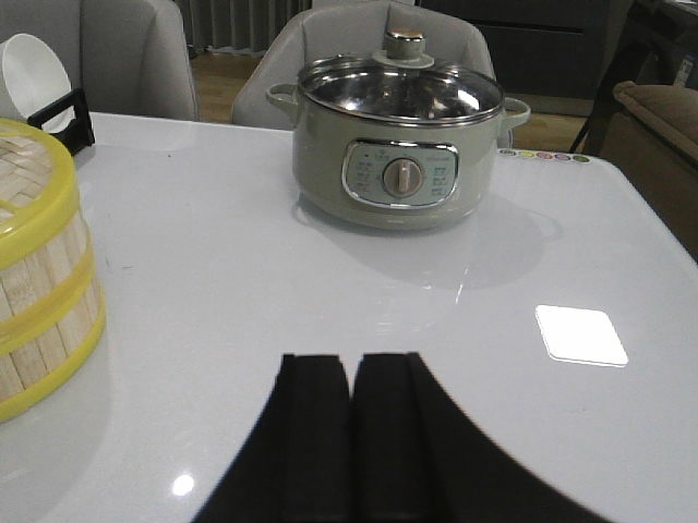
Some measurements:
does the camera sit more than 1200 millimetres from pixel x=297, y=327
Answer yes or no.
no
Distance of pixel x=393, y=197 from camera < 1000 millimetres? Answer yes or no.
yes
Depth-wise, which is further back, pixel x=458, y=157 or pixel x=299, y=495?
pixel x=458, y=157
I want to know how far pixel x=43, y=459 is from the camera.
about 354 millimetres
What's the z-distance of pixel x=200, y=350 from the camera?
about 443 millimetres
What distance separates pixel x=85, y=254 from the camera?
about 417 millimetres
Now find how far pixel x=299, y=495 is from pixel x=200, y=350.
about 389 millimetres
